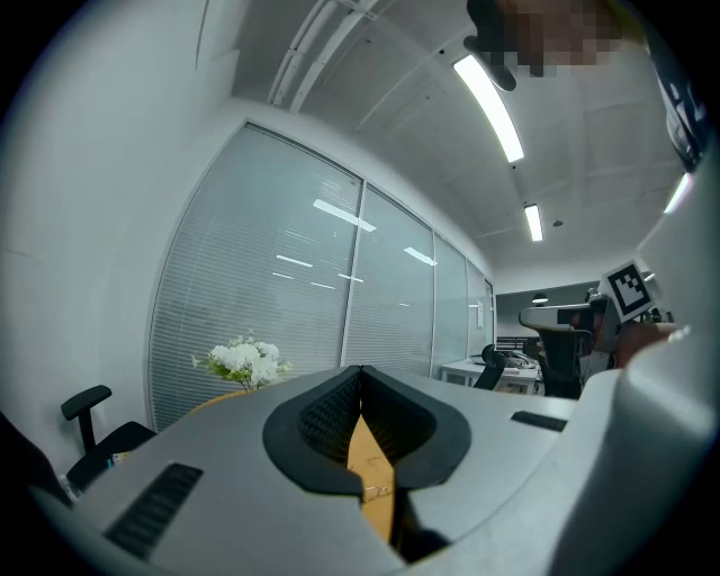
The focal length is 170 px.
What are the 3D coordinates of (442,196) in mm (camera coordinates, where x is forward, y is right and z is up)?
(2303, 1304, 1384)

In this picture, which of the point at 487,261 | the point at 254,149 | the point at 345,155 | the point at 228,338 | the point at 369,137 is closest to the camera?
the point at 228,338

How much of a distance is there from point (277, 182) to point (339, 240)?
555mm

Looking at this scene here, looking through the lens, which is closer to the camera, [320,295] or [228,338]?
[228,338]

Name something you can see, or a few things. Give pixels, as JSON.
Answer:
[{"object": "glasses", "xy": [376, 491]}]

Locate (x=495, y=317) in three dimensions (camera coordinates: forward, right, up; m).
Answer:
(3.398, 3.291, -0.789)

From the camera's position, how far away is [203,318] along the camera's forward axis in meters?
0.633

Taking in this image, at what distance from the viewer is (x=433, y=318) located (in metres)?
1.691

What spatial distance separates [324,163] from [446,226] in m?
1.837

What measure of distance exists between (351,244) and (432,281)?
1057 mm

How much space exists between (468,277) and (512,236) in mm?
1932

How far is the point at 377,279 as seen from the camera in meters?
1.299

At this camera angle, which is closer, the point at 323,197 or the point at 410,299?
the point at 323,197

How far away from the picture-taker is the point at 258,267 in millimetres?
823

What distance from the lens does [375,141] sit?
154.1 centimetres

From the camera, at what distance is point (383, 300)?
130.6cm

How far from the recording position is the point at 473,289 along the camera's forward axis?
8.292 ft

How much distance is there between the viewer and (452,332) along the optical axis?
192.9 centimetres
